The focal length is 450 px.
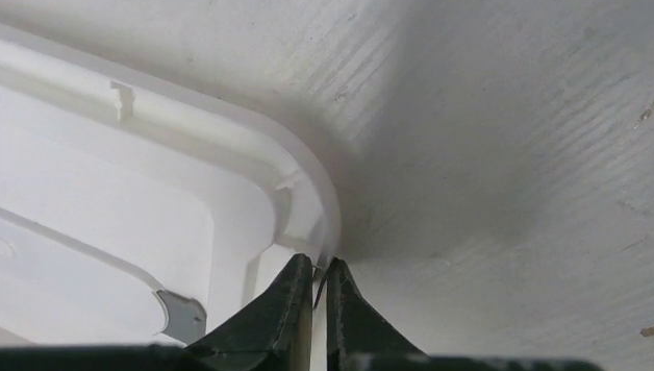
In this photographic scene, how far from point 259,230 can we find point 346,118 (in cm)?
5.0

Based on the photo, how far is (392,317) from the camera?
6.22 inches

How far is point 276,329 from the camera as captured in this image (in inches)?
3.30

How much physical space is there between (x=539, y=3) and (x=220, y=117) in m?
0.09

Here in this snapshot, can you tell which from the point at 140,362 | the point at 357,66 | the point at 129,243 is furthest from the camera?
the point at 129,243

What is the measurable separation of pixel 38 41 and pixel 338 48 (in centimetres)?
9.8

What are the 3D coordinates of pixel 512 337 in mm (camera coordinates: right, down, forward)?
(62, 51, 146)

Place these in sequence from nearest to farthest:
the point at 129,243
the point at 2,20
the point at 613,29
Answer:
the point at 613,29 → the point at 2,20 → the point at 129,243

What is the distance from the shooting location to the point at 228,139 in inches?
5.49

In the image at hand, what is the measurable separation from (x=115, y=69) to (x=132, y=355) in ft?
0.42

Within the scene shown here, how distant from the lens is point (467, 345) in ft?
0.50

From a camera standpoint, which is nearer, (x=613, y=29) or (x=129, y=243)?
(x=613, y=29)

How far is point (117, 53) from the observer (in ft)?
0.46

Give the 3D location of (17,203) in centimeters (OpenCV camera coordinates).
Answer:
(-12.5, 0.8, 18.3)

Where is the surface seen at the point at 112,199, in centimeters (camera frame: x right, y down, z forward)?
(-7.7, 0.5, 16.4)

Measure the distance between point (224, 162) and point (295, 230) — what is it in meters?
0.03

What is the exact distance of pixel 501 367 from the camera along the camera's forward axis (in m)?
0.03

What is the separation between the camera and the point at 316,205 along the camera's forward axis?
140mm

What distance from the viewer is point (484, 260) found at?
0.14 meters

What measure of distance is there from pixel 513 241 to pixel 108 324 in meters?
0.18

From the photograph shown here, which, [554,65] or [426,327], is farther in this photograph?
[426,327]

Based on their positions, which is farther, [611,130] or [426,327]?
[426,327]

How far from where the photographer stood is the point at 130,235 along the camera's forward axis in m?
0.17
